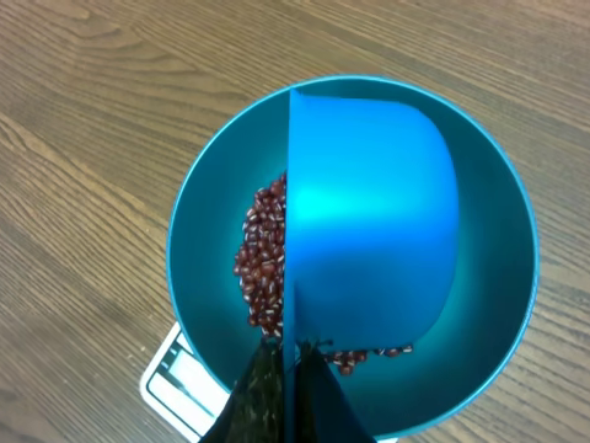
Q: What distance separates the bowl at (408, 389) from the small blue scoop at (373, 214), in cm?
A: 13.2 centimeters.
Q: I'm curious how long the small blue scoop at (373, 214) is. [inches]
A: 2.9 inches.
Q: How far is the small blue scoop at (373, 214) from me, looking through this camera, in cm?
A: 9.7 centimeters.
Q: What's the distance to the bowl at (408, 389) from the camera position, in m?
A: 0.193 meters.
